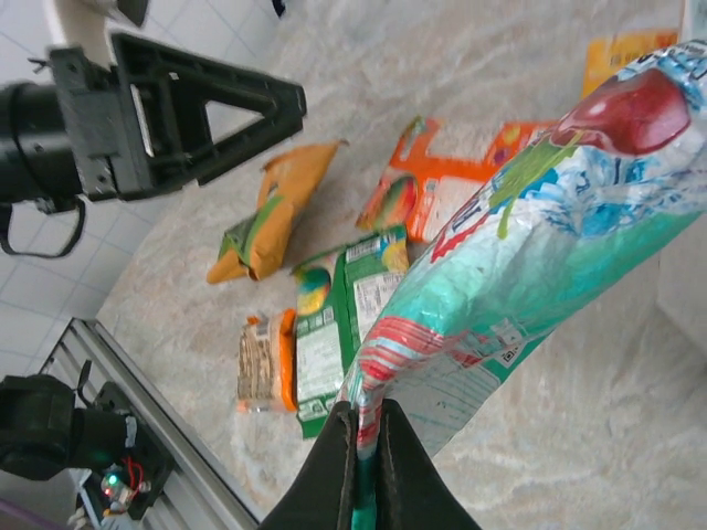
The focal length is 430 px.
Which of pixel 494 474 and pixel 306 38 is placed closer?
pixel 494 474

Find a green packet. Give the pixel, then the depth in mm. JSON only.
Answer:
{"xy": [344, 315], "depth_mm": 374}

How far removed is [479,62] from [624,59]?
0.152 m

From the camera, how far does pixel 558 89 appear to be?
384mm

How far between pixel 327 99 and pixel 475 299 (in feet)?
1.819

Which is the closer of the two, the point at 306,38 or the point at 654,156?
the point at 654,156

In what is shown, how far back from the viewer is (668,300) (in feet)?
0.893

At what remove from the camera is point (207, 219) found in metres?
0.625

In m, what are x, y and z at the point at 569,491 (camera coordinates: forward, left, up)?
(0.260, -0.129, -0.137)

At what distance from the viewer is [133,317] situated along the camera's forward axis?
24.69 inches

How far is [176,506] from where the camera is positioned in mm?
430

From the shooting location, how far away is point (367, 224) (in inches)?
16.53

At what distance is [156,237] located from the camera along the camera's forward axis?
0.688 metres

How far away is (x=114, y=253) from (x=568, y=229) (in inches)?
31.96

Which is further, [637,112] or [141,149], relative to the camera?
[141,149]

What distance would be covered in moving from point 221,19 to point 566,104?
0.657 meters

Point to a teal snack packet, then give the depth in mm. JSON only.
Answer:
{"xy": [530, 232], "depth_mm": 77}

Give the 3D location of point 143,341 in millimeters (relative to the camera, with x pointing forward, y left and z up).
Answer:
(585, 292, -104)

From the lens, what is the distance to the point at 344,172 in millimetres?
499
